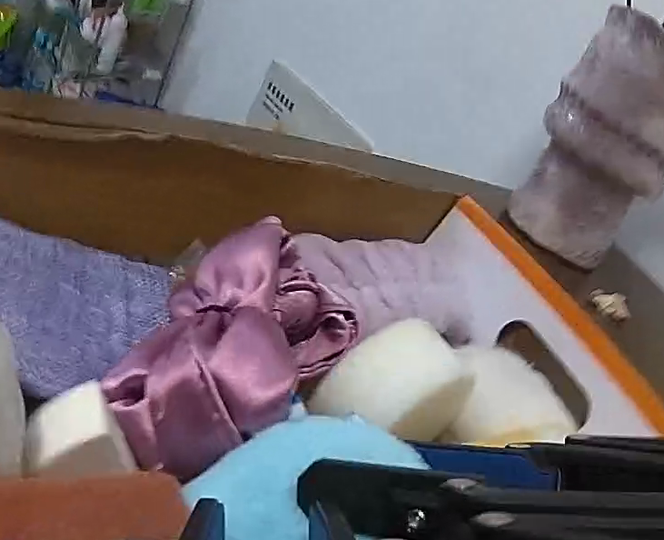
(1) Find an orange sponge block and give the pixel. (Use "can't see it" if it's out of view.)
Solution: <1, 534>
(2) How far is the satin scrunchie located at <228, 352> away from the point at <527, 451>? (Use "can't see it" if it's out of view.)
Solution: 9.5cm
